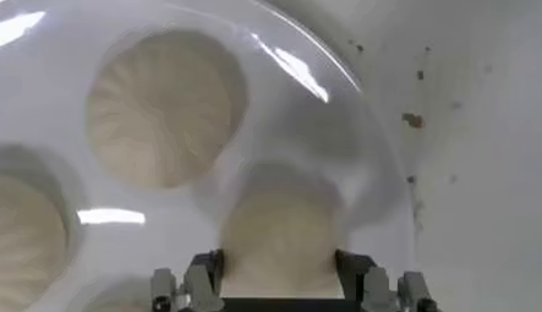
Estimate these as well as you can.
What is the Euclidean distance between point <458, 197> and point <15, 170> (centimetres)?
27.6

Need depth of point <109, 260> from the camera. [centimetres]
23.4

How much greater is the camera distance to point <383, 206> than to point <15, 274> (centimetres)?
4.9

